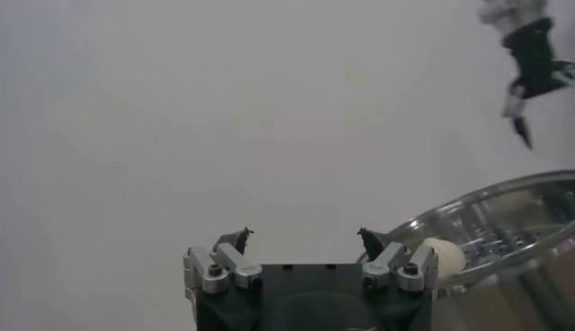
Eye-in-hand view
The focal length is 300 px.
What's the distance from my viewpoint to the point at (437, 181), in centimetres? 74.6 cm
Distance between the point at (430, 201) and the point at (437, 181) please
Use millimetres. 54 mm
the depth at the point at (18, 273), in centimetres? 62.1 cm
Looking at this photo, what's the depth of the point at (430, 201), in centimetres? 73.5 cm
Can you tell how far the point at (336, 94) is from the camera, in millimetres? 740 mm
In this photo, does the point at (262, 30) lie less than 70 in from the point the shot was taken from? yes
